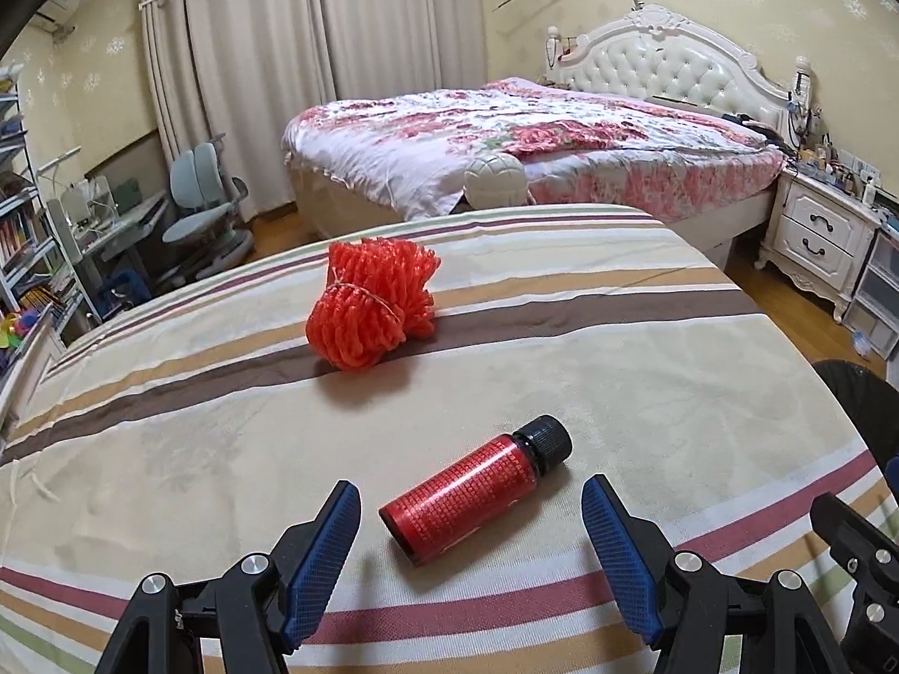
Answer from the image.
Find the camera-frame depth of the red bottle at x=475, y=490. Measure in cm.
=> Roughly 11.9 cm from the viewpoint.
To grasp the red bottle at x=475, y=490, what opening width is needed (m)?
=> Around 0.023 m across.
